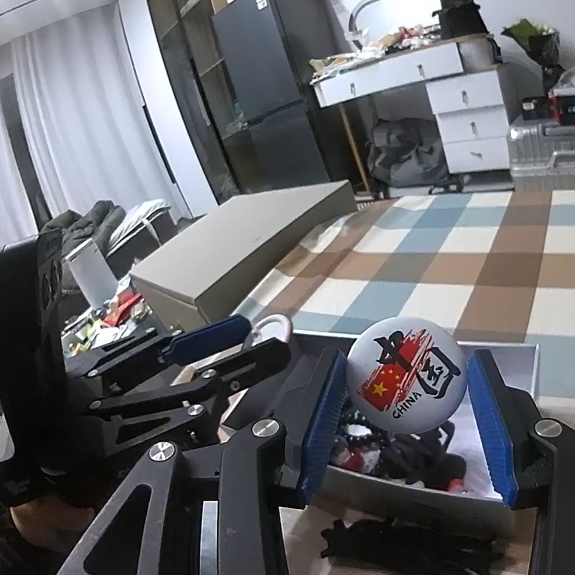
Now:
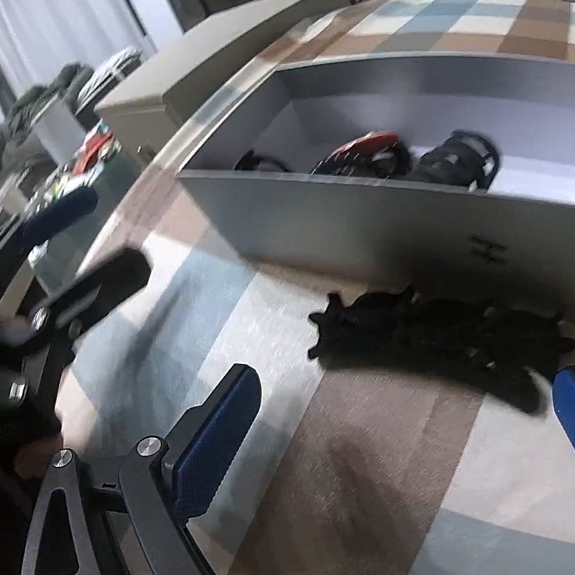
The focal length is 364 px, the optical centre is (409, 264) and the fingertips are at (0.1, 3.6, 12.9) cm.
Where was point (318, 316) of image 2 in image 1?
[328, 532]
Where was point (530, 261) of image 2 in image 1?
[462, 515]
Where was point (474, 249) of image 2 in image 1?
[426, 508]
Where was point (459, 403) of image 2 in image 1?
out of view
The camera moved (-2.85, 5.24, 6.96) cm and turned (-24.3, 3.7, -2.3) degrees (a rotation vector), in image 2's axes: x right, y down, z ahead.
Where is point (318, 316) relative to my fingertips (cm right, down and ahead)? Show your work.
In image 1: (328, 532)
Lens distortion: too large to triangulate
Depth ≈ 14.0 cm
Right of the camera = (x - centre x) * depth / focal length = (318 - 409) * 14.0 / 364 = -3.5 cm
Down from the camera = (y - centre y) * depth / focal length = (316 - 264) * 14.0 / 364 = 2.0 cm
From the fingertips = (right, down, depth) - fingertips = (-3.5, 2.0, 14.0) - (0.1, 3.6, 12.9) = (-3.6, -1.6, 1.1) cm
Between the fingers? maybe
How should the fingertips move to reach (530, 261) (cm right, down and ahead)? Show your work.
In image 1: (462, 515)
Lens distortion: large, but it has little effect on this depth
Corrected for the turn = (462, 515) rotated by (24.3, -3.7, 2.3) degrees = (426, 330)
Disparity in x = 426 - 530 = -104 px
Pixels from centre = 426 - 409 = 17 px
Depth = (focal length * move right - pixels from centre * move ahead) / disparity = (364 * (-2.85) - 17 * 6.96) / (-104) = (-1037.4 - 118.32) / (-104) = -1155.72 / (-104) = 11.1 cm
Right of the camera ≈ 3.9 cm
Down from the camera ≈ -0.1 cm
From the fingertips = (right, down, depth) - fingertips = (3.9, -0.1, 11.1) - (0.1, 3.6, 12.9) = (3.8, -3.7, -1.8) cm
Between the fingers? no
